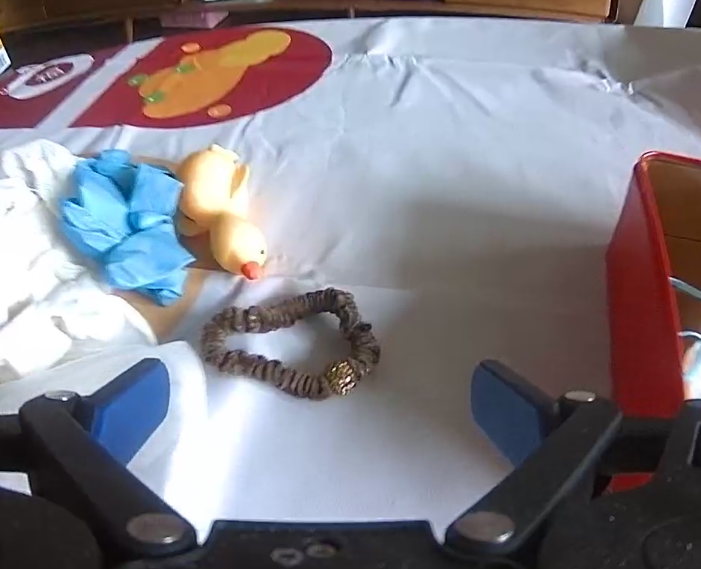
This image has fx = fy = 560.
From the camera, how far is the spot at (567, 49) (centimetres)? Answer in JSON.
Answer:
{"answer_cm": 46.7}
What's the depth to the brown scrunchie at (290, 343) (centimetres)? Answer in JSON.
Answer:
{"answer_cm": 25.5}
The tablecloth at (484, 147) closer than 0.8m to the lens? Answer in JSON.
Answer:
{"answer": true}
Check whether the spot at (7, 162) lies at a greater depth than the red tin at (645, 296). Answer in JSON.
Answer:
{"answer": true}
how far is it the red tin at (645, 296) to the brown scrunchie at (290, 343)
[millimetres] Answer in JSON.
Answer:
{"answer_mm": 157}
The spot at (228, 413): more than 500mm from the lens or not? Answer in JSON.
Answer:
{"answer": false}
